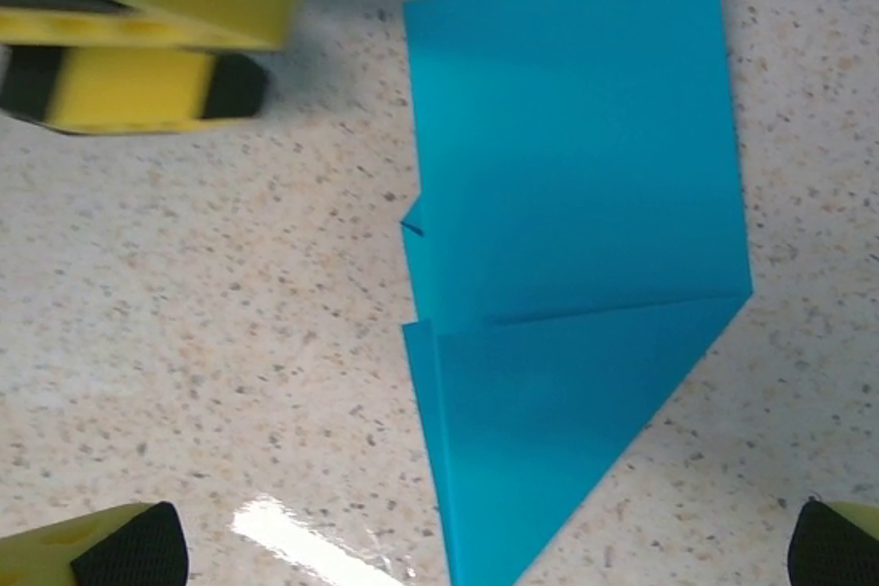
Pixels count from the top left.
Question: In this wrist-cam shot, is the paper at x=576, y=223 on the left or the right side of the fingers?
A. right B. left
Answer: A

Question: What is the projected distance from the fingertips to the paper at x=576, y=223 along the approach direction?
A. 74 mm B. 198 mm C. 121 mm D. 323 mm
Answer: C

